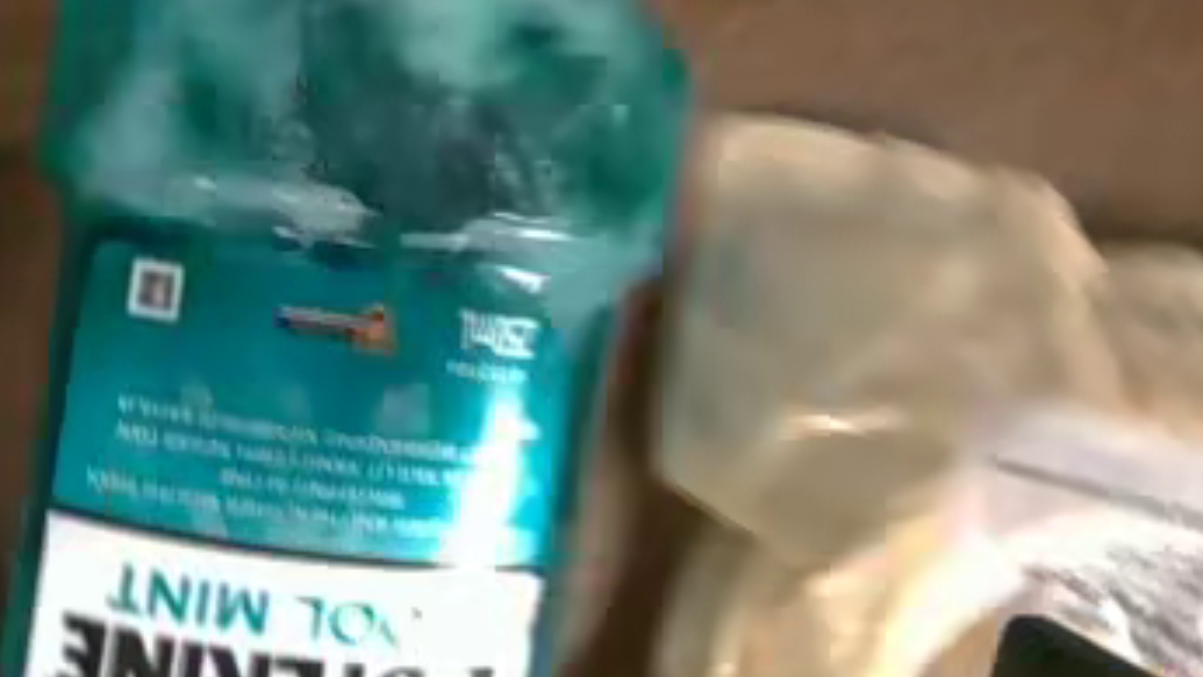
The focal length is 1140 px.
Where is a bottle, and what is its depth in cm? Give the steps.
Location: (319, 427)
Edges: (46, 404), (588, 482)
Size in the image = sqrt((588 - 46)^2 + (482 - 404)^2) = 548 px
Physical size: about 6.3 cm
Depth = focal length * physical size / size in the image = 1140 * 6.3 / 548 = 13.1 cm
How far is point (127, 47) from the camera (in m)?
0.119
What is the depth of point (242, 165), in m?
0.119
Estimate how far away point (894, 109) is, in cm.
17.7
